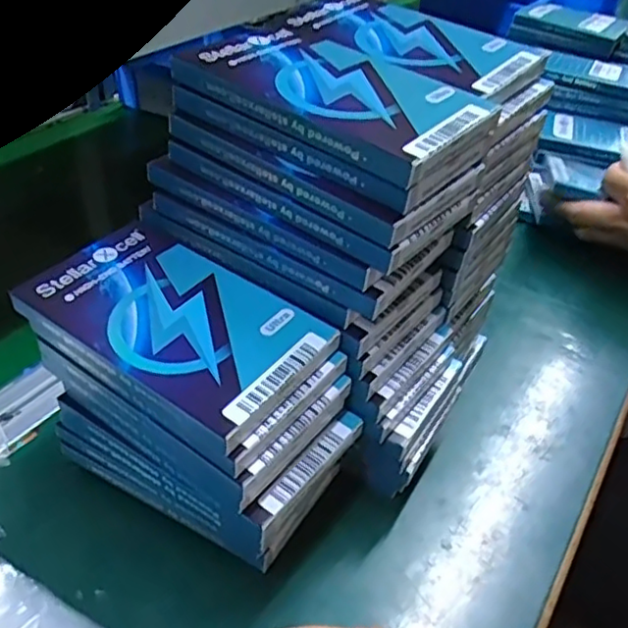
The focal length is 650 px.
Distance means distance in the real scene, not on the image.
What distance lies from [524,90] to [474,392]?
0.196m

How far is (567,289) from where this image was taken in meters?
0.548

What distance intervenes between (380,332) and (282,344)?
53 mm

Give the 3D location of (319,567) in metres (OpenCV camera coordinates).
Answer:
(0.003, 0.133, 0.340)

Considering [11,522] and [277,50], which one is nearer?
[277,50]

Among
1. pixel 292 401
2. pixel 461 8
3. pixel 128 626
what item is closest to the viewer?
pixel 292 401

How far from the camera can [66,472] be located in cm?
37.8

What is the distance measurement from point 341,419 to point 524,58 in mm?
206

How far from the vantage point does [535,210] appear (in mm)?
611

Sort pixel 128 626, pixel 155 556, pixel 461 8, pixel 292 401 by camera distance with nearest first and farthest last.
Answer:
1. pixel 292 401
2. pixel 128 626
3. pixel 155 556
4. pixel 461 8

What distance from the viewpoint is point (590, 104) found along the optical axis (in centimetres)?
68.5

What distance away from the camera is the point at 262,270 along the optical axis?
1.023 ft

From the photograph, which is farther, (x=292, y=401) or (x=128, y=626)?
(x=128, y=626)

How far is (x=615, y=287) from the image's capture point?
551 millimetres

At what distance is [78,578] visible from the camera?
1.067 ft

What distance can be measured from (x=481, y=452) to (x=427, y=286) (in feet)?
0.426

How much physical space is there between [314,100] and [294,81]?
0.019 metres

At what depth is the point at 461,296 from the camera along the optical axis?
360mm

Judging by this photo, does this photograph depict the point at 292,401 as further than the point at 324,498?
No

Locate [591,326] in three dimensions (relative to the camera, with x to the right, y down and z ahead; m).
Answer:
(0.220, 0.010, 0.516)

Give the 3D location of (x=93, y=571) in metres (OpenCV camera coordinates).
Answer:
(-0.111, 0.130, 0.329)

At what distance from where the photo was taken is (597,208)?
0.541 meters

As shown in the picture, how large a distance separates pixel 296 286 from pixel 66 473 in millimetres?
187
